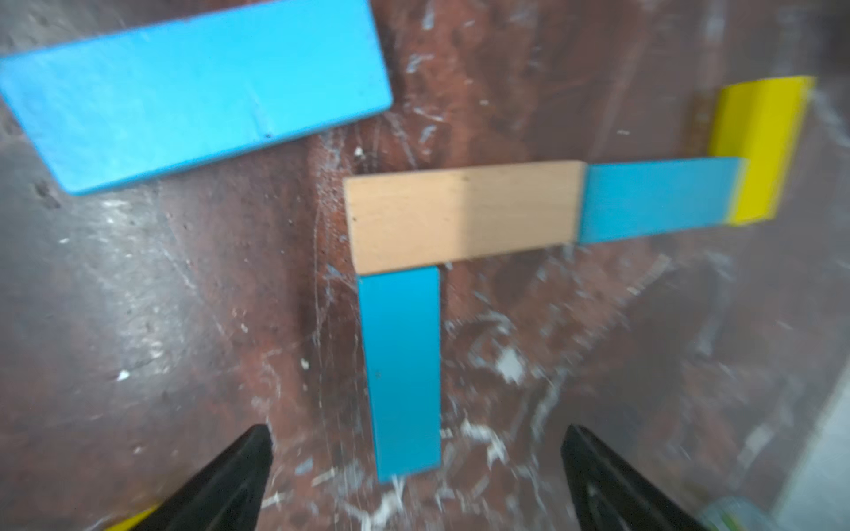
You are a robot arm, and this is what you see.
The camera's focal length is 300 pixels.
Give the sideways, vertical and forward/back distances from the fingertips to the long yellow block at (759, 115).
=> Right 150mm, up 84mm and forward 83mm.
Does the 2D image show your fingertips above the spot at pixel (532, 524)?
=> Yes.
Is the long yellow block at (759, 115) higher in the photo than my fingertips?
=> Yes.
